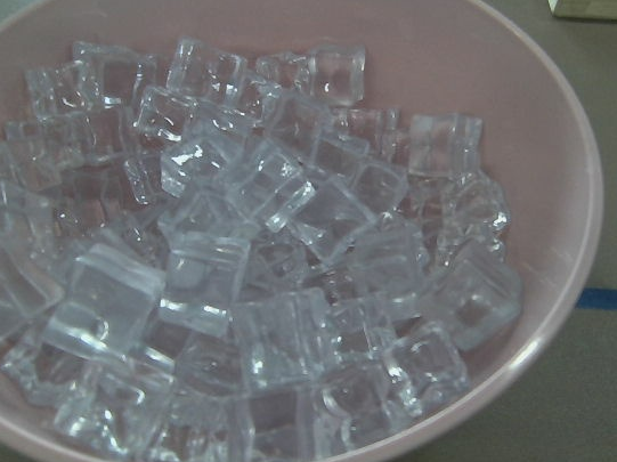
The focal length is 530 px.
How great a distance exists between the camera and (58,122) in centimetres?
19.3

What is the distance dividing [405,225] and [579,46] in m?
0.232

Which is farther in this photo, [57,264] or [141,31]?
[141,31]

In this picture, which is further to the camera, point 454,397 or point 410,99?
point 410,99

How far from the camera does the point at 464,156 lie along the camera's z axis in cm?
20.4

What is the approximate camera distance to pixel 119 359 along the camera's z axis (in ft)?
0.488

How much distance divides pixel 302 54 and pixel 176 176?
87 millimetres

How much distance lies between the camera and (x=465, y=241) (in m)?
0.184

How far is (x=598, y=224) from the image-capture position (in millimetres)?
144

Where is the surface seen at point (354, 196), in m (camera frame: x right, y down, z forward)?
(0.017, -0.013, 0.193)

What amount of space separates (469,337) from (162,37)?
16.8 centimetres

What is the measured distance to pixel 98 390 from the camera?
0.140 meters

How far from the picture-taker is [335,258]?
0.184m

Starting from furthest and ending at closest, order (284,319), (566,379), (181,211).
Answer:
(566,379)
(181,211)
(284,319)

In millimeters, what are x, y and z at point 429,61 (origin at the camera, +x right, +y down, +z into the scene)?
(51, -71, 219)

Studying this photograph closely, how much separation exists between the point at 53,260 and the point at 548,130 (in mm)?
170

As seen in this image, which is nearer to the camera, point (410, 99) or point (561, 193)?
point (561, 193)

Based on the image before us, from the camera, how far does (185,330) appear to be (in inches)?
6.50

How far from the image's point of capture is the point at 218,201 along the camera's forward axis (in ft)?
0.612

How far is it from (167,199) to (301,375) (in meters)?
0.084

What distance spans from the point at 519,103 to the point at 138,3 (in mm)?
153

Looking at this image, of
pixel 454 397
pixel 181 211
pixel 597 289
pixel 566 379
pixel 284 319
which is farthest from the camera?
pixel 597 289

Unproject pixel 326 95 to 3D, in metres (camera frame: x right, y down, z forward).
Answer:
(0.008, -0.059, 0.228)
